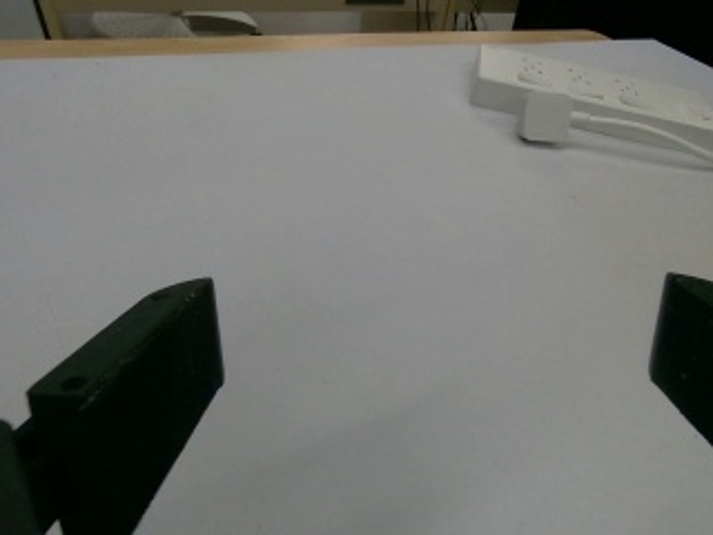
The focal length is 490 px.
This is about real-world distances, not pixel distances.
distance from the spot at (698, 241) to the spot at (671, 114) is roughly 5.9 in
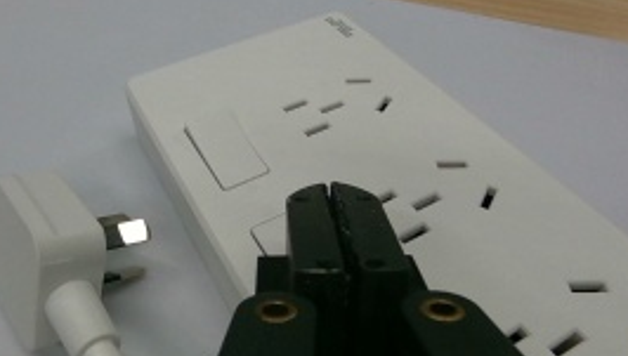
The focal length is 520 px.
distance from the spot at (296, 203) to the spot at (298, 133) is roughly 2.1 in
